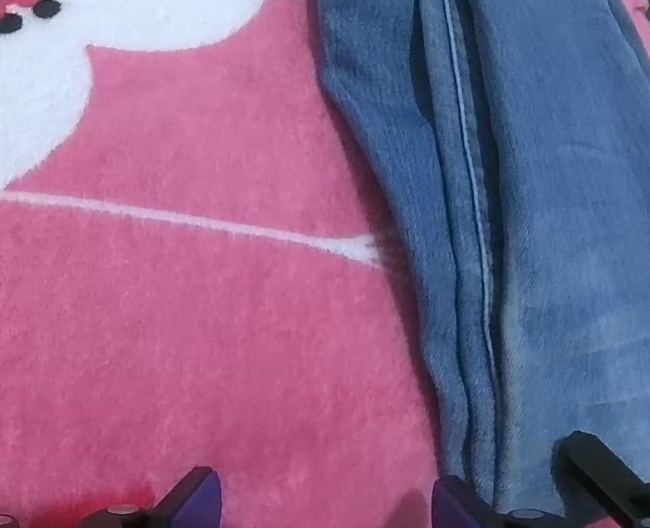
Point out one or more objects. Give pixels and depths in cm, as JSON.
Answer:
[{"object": "pink blanket", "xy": [51, 344], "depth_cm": 14.4}]

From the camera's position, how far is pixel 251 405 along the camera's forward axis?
15.8 cm

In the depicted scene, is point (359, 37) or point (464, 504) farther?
point (359, 37)

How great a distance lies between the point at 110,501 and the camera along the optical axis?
13.3 centimetres

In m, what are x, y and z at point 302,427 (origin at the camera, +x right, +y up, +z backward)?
(-0.006, -0.046, -0.161)

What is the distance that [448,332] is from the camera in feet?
0.597

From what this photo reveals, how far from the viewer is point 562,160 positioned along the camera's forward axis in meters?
0.209

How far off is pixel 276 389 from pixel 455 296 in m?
0.065

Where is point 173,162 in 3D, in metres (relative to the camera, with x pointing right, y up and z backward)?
(-0.047, 0.033, -0.179)

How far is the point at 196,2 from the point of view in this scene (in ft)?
0.684

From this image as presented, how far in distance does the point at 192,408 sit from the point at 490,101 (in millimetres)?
145

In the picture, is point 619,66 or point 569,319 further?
point 619,66

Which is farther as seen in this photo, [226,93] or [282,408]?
[226,93]

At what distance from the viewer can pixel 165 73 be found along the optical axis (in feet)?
0.626

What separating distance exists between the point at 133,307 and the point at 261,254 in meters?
0.042

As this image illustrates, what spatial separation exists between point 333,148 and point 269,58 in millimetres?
44

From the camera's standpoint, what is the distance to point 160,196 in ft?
0.567

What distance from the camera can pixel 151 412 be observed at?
0.147m
